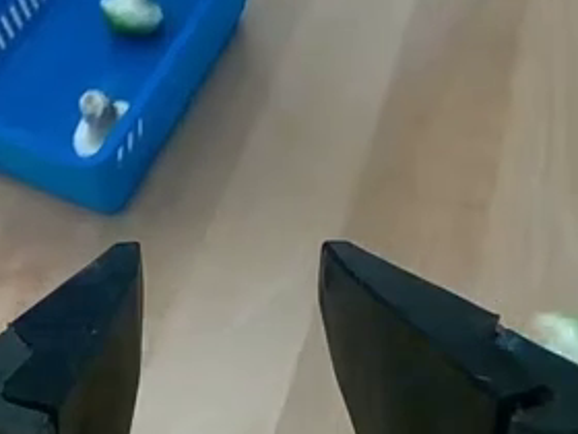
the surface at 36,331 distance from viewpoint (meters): 0.07
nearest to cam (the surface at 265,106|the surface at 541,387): surface at 541,387
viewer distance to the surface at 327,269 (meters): 0.11
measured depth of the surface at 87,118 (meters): 0.25
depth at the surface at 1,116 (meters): 0.27
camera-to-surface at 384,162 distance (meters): 0.27
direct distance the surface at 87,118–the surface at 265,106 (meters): 0.08
